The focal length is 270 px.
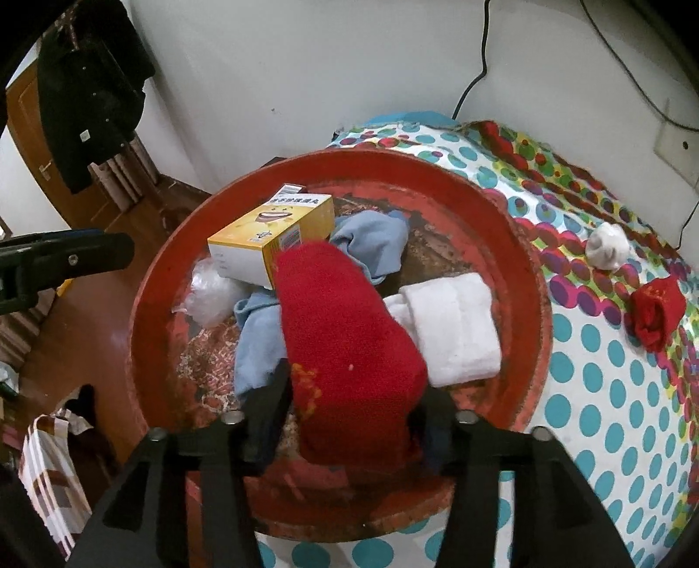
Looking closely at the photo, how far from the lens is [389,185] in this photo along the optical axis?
26.9cm

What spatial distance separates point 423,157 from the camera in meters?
0.260

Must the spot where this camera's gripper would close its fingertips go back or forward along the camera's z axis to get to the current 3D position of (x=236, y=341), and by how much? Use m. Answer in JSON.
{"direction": "forward", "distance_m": 0.066}

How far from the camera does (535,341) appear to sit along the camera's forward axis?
13.1 centimetres

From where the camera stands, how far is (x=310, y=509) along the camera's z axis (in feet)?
0.377

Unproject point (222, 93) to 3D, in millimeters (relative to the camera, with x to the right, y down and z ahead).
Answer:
(-376, -606, 564)

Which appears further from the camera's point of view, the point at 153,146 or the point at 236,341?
the point at 153,146

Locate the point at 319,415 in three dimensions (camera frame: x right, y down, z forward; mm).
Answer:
(-10, 41, 86)

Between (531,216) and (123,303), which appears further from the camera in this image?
(123,303)

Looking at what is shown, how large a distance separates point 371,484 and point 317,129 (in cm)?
61.0

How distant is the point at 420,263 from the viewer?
0.693 ft

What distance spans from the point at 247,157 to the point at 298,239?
0.802 m

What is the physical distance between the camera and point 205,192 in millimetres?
1368

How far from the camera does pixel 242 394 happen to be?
13.9cm

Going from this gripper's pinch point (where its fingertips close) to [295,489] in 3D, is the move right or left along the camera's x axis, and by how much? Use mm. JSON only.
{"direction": "left", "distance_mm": 34}

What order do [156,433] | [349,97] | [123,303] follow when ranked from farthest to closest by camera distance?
[123,303] > [349,97] > [156,433]

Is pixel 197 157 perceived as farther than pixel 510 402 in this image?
Yes

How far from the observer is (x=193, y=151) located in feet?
3.326

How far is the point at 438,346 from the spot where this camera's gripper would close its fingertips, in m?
0.047

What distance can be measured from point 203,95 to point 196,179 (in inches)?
30.70

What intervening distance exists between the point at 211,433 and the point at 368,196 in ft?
0.833

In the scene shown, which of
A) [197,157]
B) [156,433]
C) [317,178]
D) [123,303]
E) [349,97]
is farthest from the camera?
[123,303]

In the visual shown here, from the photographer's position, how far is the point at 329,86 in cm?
39.1

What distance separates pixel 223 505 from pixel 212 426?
1.23 inches

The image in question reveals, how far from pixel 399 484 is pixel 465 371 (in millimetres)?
76

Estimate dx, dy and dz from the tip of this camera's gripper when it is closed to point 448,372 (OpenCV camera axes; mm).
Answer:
(52, 4, 5)

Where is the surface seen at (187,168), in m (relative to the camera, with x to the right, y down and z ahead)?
(-0.960, -0.763, 1.259)
